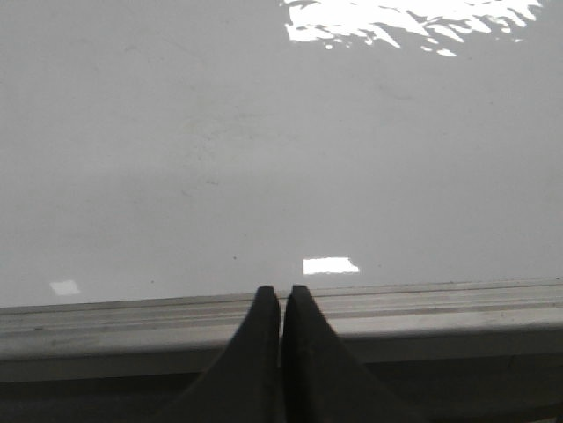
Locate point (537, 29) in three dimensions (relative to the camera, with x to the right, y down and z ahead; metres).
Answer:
(0.116, -0.074, 0.198)

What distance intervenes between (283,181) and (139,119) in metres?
0.072

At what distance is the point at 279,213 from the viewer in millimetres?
196

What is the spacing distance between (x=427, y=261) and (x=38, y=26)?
20.7 centimetres

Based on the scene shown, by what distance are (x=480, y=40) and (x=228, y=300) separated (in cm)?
16.3

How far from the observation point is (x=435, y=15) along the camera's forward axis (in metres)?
0.201

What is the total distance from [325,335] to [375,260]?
0.364 feet

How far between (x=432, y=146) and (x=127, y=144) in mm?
139

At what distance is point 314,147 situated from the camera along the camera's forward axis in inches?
7.78

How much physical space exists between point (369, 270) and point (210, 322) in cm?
7.3

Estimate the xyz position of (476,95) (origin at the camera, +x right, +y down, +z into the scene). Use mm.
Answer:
(88, -44, 197)

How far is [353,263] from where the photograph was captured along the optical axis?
0.193 m

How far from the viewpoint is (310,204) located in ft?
0.642

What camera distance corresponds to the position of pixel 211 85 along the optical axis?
0.656 feet

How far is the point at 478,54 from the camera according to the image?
198mm

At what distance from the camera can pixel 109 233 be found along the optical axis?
0.197 m

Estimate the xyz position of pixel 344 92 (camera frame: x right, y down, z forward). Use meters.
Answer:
(0.029, -0.047, 0.199)

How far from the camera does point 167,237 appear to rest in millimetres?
196
